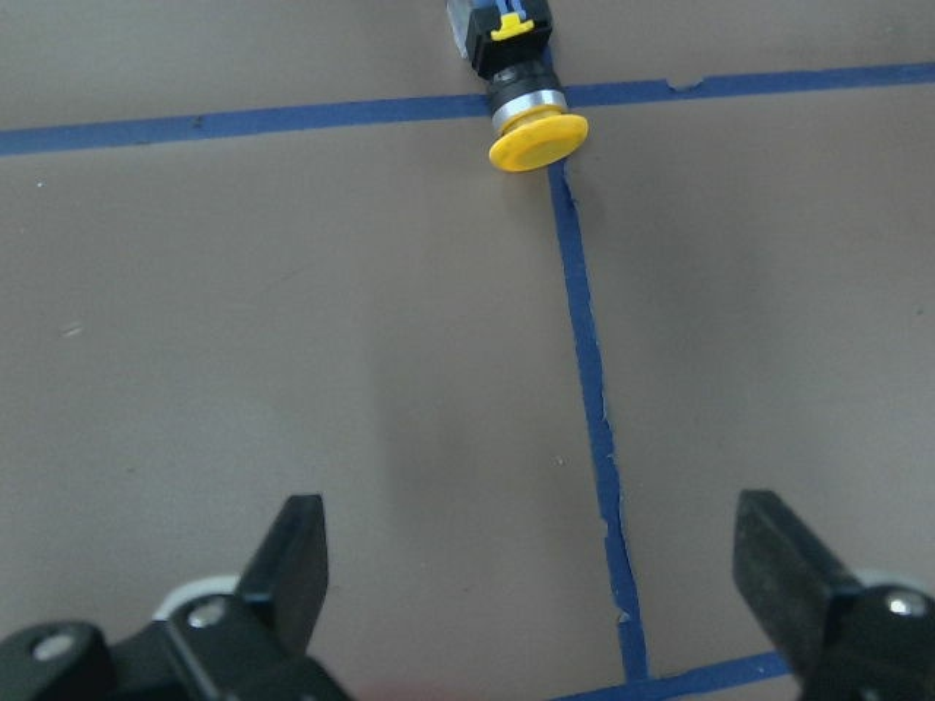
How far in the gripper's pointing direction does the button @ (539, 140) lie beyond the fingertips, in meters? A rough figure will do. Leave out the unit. 0.11
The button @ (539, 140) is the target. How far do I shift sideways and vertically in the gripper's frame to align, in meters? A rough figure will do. 0.01 to the right, 0.09 up
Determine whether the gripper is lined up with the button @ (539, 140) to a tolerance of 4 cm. no
